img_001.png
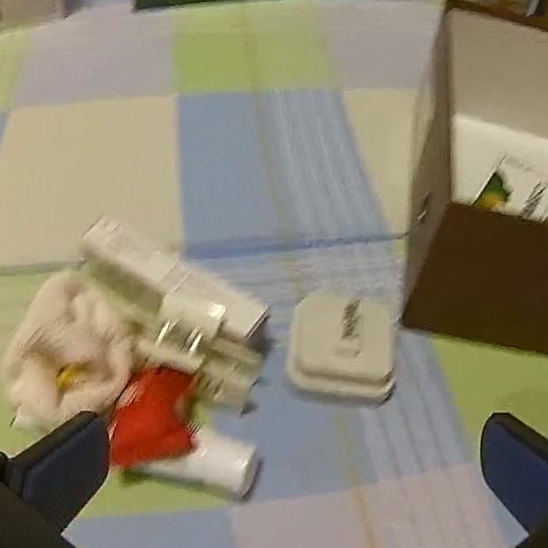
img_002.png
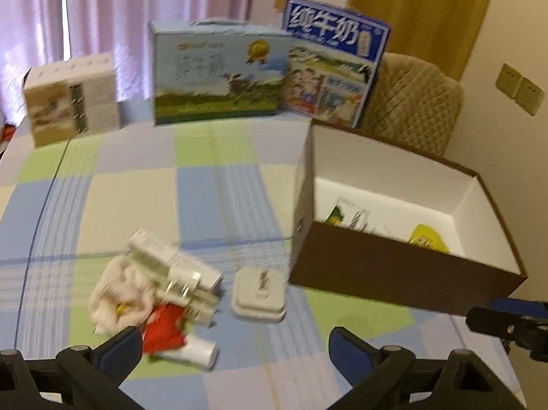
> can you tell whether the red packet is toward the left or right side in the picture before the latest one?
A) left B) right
A
